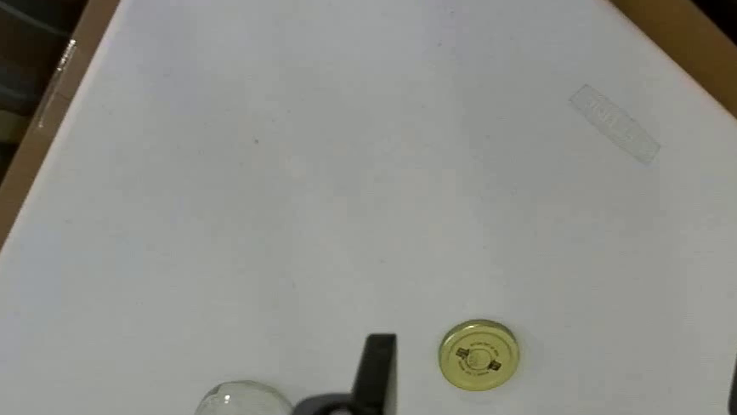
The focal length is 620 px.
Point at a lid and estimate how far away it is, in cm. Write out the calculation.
Location: (478, 355)
Endpoints: (439, 355), (519, 355)
Size in pixels = 519 - 439 = 80 px
True size ≈ 6.8 cm
Distance = focal length · true size / size in pixels = 620 · 6.8 / 80 = 52.7 cm
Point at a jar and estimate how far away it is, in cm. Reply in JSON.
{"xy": [244, 400], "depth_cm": 51.5}
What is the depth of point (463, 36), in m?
0.406
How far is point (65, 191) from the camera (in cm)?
43.3
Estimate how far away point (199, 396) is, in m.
0.522
